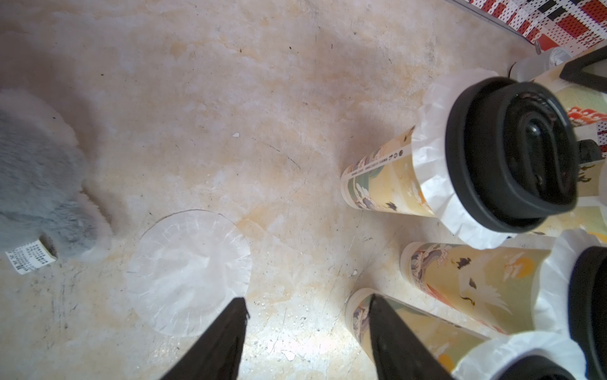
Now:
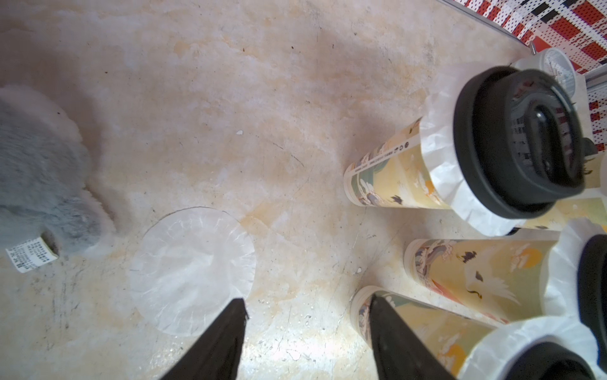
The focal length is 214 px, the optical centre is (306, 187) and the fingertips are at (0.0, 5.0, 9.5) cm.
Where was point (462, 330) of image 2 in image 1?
[451, 339]
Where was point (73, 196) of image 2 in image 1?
[70, 201]
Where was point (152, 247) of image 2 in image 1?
[148, 249]
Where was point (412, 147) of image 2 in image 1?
[406, 156]
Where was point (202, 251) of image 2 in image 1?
[198, 254]
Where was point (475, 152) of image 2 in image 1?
[466, 166]
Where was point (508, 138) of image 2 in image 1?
[499, 153]
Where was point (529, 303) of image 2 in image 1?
[520, 313]
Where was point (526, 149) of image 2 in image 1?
[518, 164]
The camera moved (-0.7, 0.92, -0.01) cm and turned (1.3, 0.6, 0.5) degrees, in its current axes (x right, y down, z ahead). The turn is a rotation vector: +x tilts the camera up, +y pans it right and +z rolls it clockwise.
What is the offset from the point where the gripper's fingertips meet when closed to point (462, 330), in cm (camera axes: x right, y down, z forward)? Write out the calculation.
In image 1: (451, 339)
Lens distortion: small
With the camera's turn undone = (451, 339) rotated by (-1.3, -0.6, -0.5) degrees = (451, 344)
Shift in y = 344 − 330 = 14 px
Pixels from centre = 344 − 187 = 157 px
Depth = (focal length × move down − pixels from centre × move ahead) ÷ shift = (214 × 0.92 − 157 × (-0.01)) ÷ 14 = (196.88 − (-1.57)) ÷ 14 = 198.45 ÷ 14 = 14.2 cm
Right of the camera ≈ 10.4 cm
Down from the camera ≈ 8.9 cm
Offset = (right, down, depth) − fingertips = (10.4, 8.9, 14.2) − (0.0, 5.0, 9.5) = (10.4, 3.9, 4.7) cm
Is that point where the fingertips would close? no
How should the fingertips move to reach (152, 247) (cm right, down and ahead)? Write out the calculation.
In image 1: (148, 249)
Lens distortion: small
With the camera's turn undone = (148, 249) rotated by (-1.3, -0.6, -0.5) degrees = (144, 256)
Shift in y = 256 − 247 = 9 px, too small to triangulate
Depth by eye ≈ 21.2 cm
Right of the camera ≈ -15.3 cm
Down from the camera ≈ 5.5 cm
Offset = (right, down, depth) − fingertips = (-15.3, 5.5, 21.2) − (0.0, 5.0, 9.5) = (-15.3, 0.5, 11.7) cm
Is that point where the fingertips would close? no
